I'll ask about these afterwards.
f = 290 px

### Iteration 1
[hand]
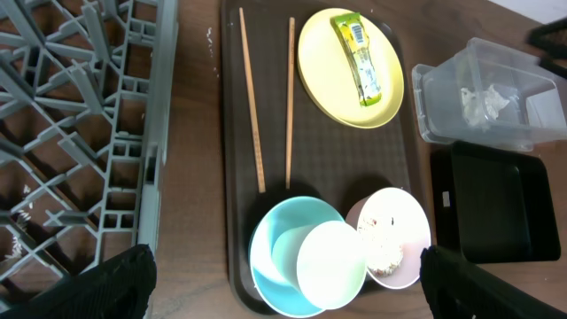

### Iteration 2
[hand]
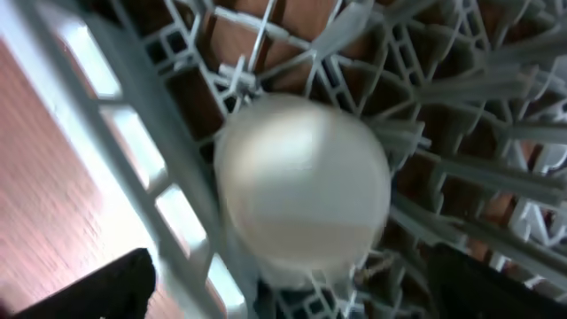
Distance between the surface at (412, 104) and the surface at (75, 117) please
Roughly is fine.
Roughly 0.18 m in a straight line.
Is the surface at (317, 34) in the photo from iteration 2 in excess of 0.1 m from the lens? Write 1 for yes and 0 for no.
1
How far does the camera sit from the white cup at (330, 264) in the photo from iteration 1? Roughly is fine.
It's roughly 0.26 m from the lens.
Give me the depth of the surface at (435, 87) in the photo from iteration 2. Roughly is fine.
Roughly 0.19 m.
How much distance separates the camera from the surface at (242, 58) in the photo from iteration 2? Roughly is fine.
Around 0.18 m.
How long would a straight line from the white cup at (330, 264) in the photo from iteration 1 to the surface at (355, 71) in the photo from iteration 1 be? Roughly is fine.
Roughly 0.28 m.
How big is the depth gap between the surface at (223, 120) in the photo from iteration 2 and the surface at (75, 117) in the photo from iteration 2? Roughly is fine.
Something like 0.09 m.
